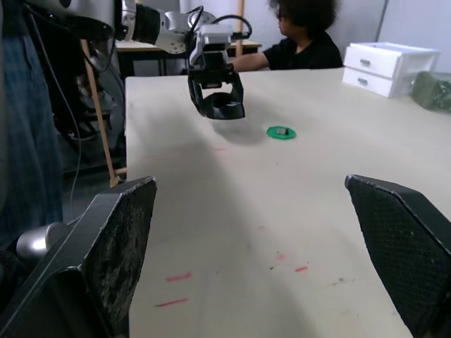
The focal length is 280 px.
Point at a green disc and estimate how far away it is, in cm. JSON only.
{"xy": [281, 133], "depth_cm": 45.7}
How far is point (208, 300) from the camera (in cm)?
20.2
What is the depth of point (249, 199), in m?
0.305
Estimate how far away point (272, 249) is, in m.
0.244
